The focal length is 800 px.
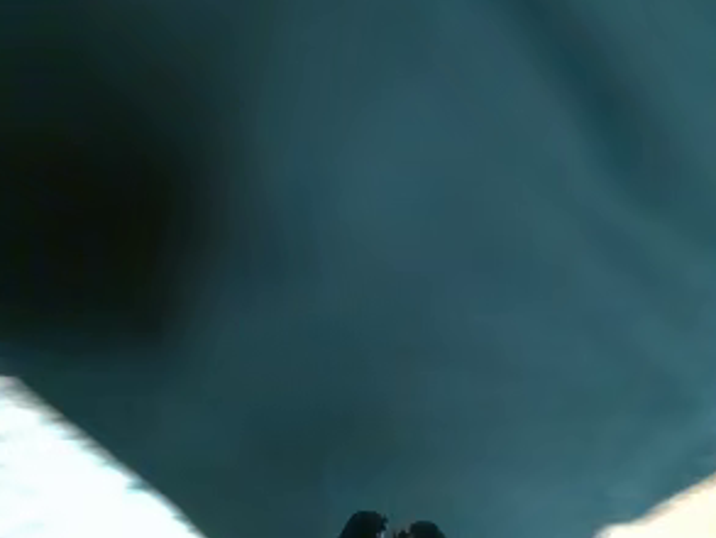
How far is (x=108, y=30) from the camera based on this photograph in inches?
5.74

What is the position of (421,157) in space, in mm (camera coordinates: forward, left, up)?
(171, -14, 24)

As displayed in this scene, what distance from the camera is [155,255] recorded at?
15.9 centimetres

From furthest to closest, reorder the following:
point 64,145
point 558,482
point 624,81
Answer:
point 558,482, point 624,81, point 64,145

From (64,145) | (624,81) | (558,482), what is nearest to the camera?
(64,145)

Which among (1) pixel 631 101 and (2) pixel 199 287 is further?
(1) pixel 631 101

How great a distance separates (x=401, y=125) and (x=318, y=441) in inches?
2.89

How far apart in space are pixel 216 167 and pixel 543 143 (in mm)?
74

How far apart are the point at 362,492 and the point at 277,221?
0.230ft

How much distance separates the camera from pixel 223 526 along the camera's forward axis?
181 millimetres

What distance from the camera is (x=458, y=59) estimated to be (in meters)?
0.168

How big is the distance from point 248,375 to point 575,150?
0.091 meters

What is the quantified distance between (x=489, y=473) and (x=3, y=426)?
0.113 metres

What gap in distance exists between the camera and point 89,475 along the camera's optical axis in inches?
6.63

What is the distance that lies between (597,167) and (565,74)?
0.024 m

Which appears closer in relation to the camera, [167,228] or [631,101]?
[167,228]

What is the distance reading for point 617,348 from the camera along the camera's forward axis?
202 mm

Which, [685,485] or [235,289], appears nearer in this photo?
[235,289]

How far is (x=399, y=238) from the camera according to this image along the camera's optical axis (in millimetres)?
174

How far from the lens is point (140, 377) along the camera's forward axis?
0.166 meters

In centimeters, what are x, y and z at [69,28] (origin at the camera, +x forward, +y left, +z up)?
(14.4, 5.1, 4.3)

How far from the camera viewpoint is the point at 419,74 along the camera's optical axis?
0.545ft

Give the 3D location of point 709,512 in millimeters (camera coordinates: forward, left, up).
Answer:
(232, -106, -73)
